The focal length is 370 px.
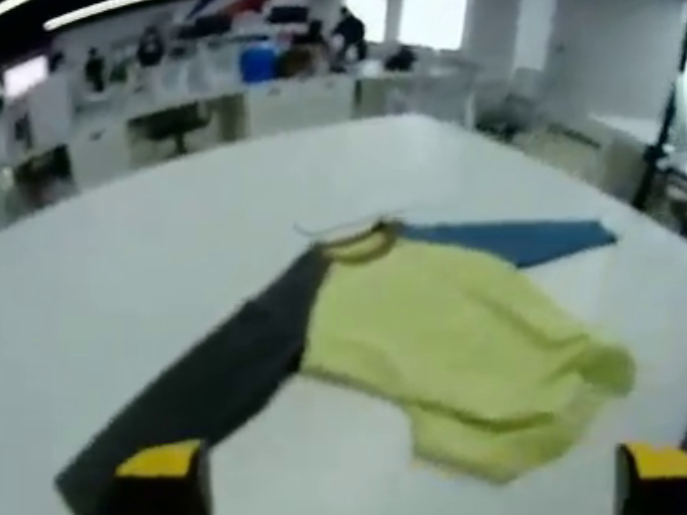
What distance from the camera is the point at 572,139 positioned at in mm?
3871

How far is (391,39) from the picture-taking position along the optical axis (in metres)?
5.190

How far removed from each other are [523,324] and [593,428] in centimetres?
15.6

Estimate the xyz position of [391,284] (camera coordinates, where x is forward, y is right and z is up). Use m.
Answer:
(0.482, 0.062, -0.035)

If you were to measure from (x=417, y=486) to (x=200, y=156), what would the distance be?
96.4 cm

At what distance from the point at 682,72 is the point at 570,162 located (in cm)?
278.4

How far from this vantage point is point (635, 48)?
2818mm

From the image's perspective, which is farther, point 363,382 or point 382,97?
point 382,97

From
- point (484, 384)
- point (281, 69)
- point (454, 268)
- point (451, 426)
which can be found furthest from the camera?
point (281, 69)

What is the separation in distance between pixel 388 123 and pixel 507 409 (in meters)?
1.064

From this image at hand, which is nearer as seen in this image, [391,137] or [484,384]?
[484,384]

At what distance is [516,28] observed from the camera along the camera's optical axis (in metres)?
3.331

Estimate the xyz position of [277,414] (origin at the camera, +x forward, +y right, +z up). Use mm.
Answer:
(329, -67, -145)

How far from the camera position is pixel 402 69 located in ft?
9.482

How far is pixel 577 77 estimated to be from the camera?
3620 mm

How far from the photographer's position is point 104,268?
0.539 meters

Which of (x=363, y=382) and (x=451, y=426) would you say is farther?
(x=363, y=382)

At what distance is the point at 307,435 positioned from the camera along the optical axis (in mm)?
309

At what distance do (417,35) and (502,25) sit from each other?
1.615 meters

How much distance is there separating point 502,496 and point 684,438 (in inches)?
9.54

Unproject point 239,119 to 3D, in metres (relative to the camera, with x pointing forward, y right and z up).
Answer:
(2.407, -0.748, 0.951)

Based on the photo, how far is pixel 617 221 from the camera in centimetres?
66.0

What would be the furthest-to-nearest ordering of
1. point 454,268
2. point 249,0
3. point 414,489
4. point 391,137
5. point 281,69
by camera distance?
point 249,0, point 281,69, point 391,137, point 454,268, point 414,489
